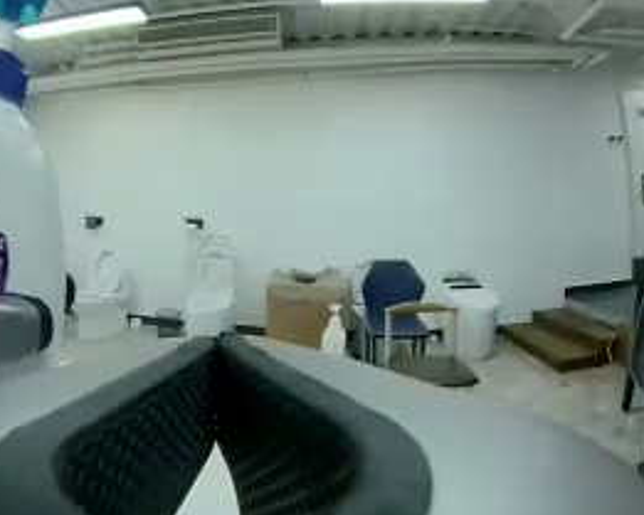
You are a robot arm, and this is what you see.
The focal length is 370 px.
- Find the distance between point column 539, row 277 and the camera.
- about 142.0 inches
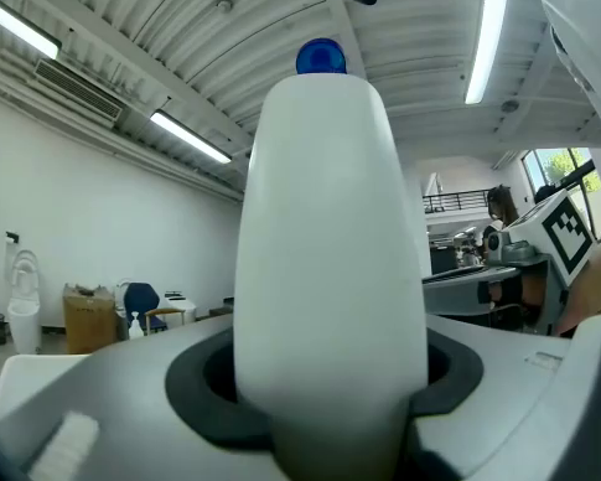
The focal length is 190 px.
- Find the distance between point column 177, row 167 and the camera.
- about 101.3 inches
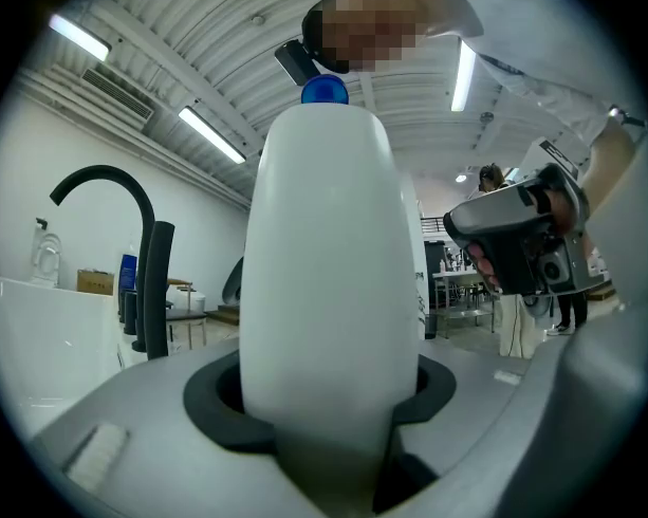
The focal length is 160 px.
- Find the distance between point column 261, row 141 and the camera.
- about 79.4 inches
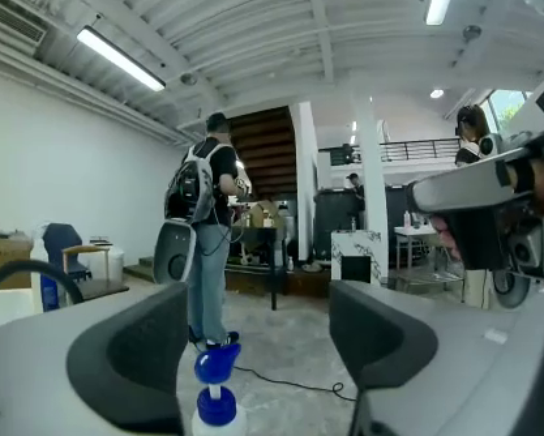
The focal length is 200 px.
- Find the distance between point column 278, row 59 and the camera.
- about 76.9 inches
